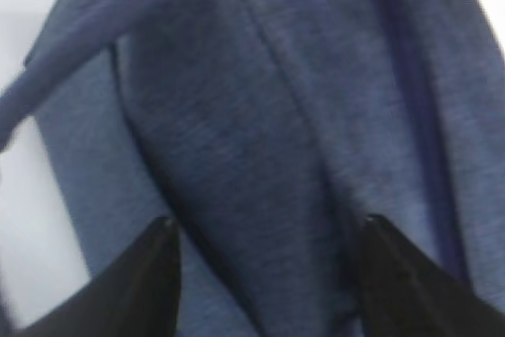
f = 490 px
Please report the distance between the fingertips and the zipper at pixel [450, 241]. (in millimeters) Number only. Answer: 47
